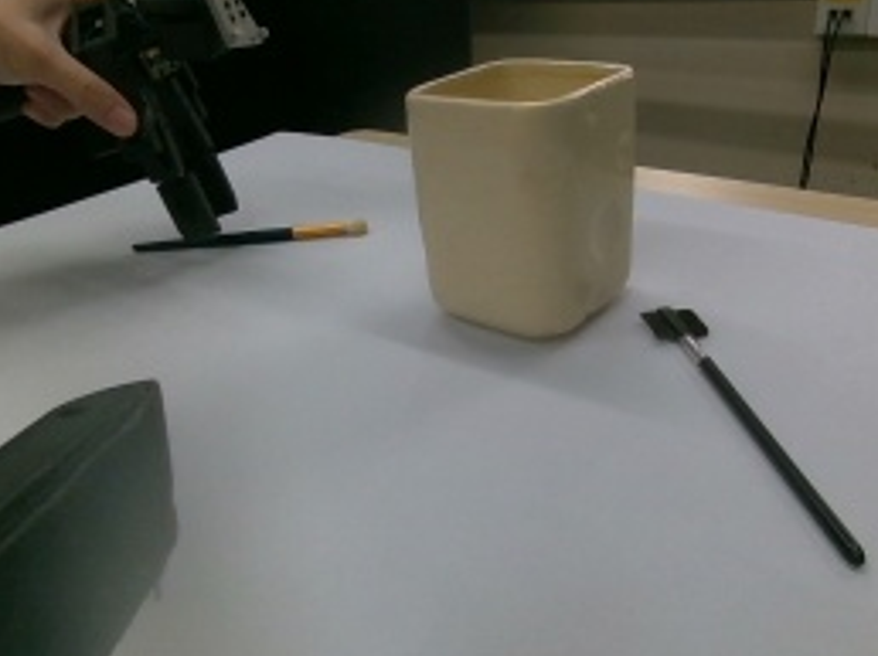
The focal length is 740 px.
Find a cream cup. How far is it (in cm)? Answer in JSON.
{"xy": [525, 195], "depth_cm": 30.4}
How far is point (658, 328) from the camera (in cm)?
34.2
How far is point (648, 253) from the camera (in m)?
0.42
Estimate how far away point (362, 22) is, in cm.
126.0
